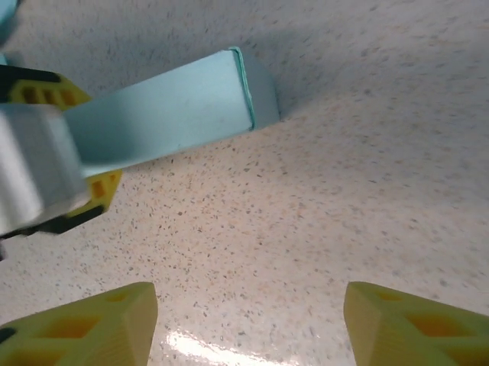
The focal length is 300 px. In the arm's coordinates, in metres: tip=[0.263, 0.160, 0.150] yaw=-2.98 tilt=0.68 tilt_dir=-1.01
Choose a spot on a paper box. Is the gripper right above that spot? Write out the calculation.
Paper box: pixel (169, 123)
Where the gripper would land: (306, 258)
Gap right in the image ≈ -0.054 m
Gap up in the image ≈ 0.077 m
Image right, in the arm's axes = (cos(yaw), sin(yaw)) = (cos(-2.98), sin(-2.98)) = (-0.987, -0.161)
Image up, in the arm's axes = (-sin(yaw), cos(yaw)) = (0.161, -0.987)
Move = gap right × image right + gap up × image up = -0.054 × (-0.987, -0.161) + 0.077 × (0.161, -0.987) = (0.066, -0.067) m
Target = tip + move = (0.263, 0.160) + (0.066, -0.067) = (0.329, 0.093) m
Length of the move = √(0.066² + (-0.067)²) = 0.094 m
Lined up (within 0.02 m)? 0.094 ≥ 0.02, so no
